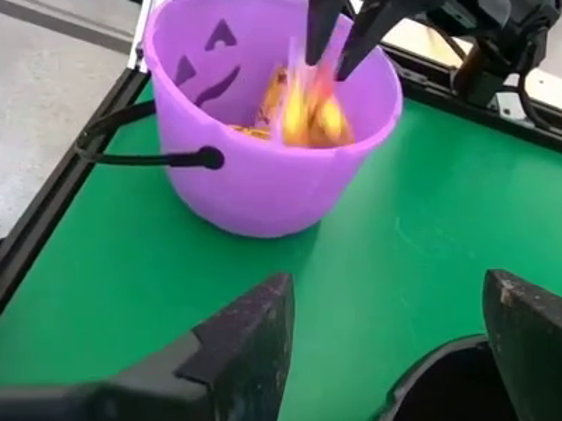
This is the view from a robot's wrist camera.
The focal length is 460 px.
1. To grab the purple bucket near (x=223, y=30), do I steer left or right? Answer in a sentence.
The purple bucket near (x=223, y=30) lies to the gripper's left.
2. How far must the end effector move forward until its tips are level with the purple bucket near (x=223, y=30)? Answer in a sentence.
Projected onto the approach axis, the distance from the fingertips to the purple bucket near (x=223, y=30) comes to 0.31m.
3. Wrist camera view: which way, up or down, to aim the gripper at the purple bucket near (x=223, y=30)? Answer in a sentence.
Judging by the wrist camera, the tool tip reaches alignment with the purple bucket near (x=223, y=30) by moving up.
